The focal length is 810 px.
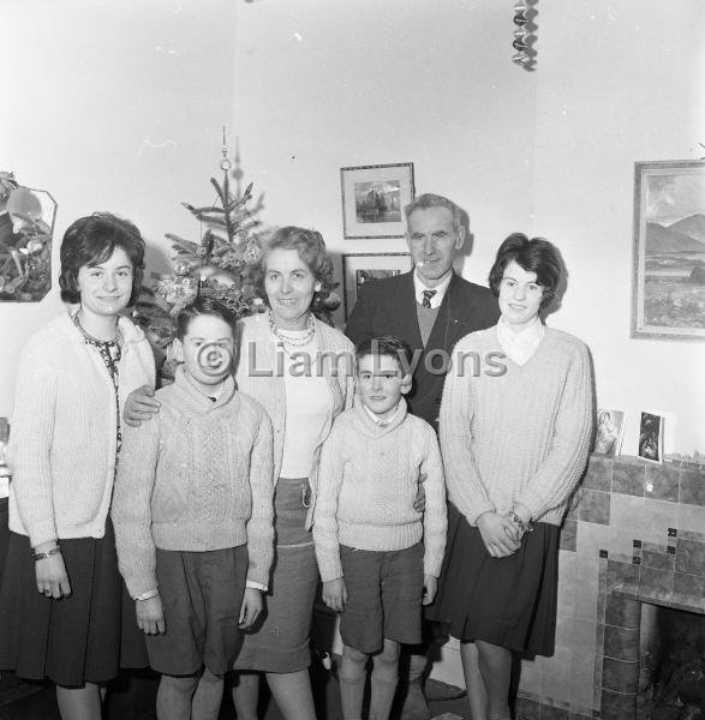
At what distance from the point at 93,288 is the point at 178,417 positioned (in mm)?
418

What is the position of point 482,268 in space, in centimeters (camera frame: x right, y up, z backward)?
(51, 36, -319)

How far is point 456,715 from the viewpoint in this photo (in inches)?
113

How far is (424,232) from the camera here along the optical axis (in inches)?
107

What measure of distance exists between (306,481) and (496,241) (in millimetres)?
1322

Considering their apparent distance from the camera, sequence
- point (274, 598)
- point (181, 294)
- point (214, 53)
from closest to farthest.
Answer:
point (274, 598)
point (181, 294)
point (214, 53)

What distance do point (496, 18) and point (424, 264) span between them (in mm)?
1111

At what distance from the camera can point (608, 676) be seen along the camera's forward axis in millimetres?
2754

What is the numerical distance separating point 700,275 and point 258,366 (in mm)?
1460

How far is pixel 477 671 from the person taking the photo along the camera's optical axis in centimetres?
256

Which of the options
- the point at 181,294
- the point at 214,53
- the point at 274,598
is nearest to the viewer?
the point at 274,598

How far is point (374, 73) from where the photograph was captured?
353 centimetres

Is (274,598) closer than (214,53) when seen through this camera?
Yes

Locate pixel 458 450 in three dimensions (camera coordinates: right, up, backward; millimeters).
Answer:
(325, -278, -2473)

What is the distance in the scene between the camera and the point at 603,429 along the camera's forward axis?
280 centimetres

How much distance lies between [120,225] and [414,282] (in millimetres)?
1040

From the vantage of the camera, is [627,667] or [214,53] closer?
[627,667]

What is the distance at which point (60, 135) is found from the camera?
2.92m

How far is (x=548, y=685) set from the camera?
288cm

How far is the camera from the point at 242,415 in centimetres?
225

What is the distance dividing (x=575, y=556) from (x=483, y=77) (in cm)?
185

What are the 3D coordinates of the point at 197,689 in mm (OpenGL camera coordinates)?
(-450, -957, -2338)

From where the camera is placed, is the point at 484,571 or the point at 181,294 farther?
the point at 181,294
